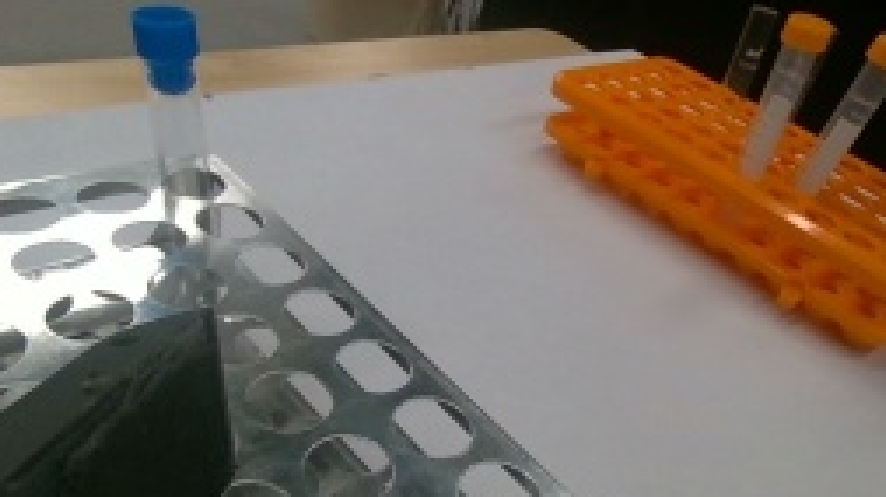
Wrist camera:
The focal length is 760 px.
[request] If you covered the left half of this photo with your hand, would most of the blue cap @ column 162, row 22 still be visible?
A: yes
B: no
[reply] B
[request] Between saying the orange rack @ column 859, row 253 is on the photo's right and saying it is on the photo's left, which is the mistake, the first or the second?
A: the second
B: the first
[reply] A
